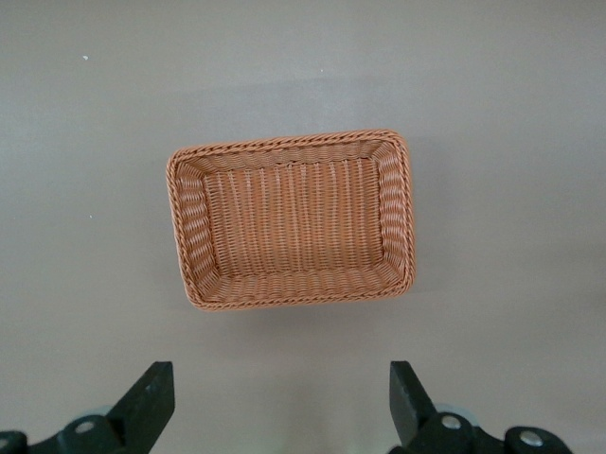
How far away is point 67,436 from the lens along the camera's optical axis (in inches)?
3.92

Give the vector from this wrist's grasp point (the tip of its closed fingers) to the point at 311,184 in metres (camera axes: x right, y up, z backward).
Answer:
(0.020, 0.134, -0.408)

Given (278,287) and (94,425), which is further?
(278,287)

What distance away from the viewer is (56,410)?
650mm

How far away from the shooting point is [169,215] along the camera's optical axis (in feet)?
1.917

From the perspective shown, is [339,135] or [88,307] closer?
[339,135]

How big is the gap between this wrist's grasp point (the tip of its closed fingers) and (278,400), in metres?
0.527

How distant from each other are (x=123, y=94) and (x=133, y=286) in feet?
1.000

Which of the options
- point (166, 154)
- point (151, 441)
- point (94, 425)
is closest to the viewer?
point (94, 425)

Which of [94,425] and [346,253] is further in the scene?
[346,253]

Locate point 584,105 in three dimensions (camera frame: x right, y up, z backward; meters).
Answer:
(0.417, 0.188, -0.545)

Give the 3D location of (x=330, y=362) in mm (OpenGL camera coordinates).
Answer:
(42, -224, -622)

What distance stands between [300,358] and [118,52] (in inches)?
22.06

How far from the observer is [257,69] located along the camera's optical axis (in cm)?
54.4

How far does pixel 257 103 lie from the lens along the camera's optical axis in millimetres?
553

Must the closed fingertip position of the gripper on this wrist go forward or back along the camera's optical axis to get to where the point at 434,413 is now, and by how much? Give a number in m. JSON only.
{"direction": "back", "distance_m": 0.050}

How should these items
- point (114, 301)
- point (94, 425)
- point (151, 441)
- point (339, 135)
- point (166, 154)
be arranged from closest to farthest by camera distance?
point (94, 425)
point (151, 441)
point (339, 135)
point (166, 154)
point (114, 301)

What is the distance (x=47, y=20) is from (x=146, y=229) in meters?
0.336

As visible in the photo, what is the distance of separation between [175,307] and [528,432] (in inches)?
23.25

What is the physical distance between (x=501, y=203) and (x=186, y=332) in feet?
1.820

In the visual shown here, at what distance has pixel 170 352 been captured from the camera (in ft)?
2.053

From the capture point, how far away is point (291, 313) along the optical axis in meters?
0.607

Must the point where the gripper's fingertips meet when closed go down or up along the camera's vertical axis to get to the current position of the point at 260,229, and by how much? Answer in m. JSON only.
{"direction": "up", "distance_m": 0.065}

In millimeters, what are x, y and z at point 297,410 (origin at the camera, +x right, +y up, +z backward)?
(-14, -313, -638)

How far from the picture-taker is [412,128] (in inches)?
21.85

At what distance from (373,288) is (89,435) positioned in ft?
1.567

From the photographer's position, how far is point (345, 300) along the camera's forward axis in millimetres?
543
